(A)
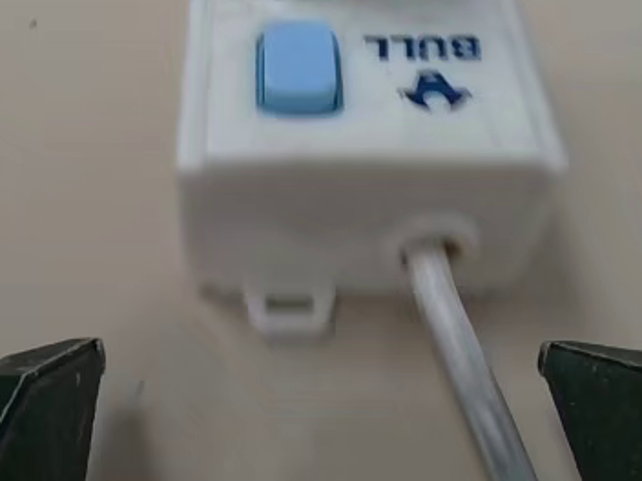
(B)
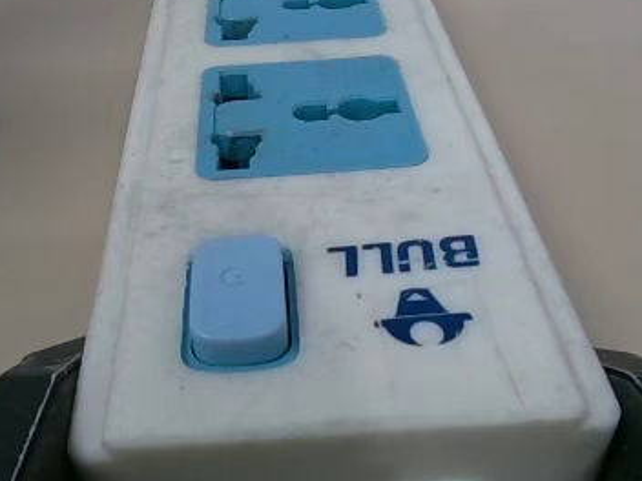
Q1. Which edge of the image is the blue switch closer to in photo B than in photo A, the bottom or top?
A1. Bottom

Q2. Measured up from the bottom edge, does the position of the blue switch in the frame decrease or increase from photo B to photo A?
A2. Increase

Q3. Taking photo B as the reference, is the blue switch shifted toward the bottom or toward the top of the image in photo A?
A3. Toward the top

